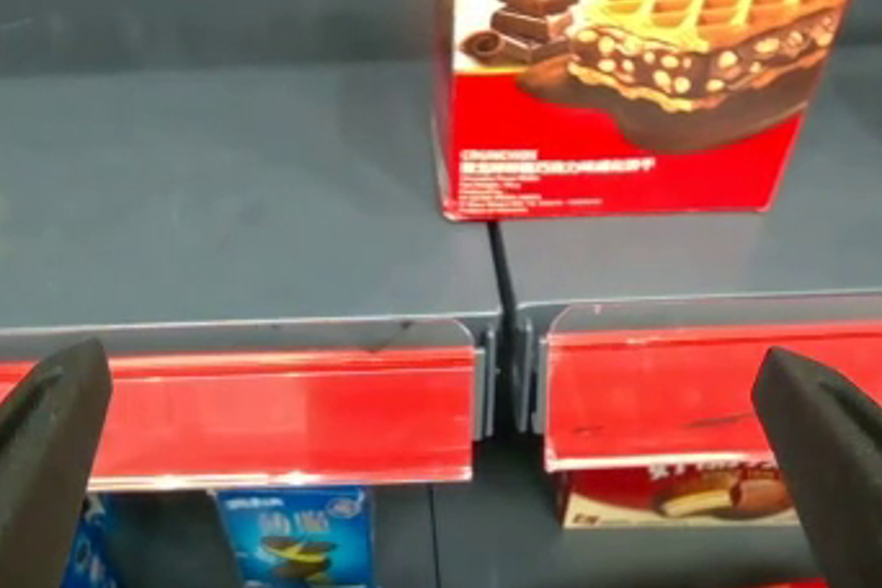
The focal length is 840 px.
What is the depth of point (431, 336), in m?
0.215
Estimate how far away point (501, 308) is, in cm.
22.6
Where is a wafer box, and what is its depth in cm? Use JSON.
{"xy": [635, 47], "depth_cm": 19.9}
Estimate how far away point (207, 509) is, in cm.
61.4
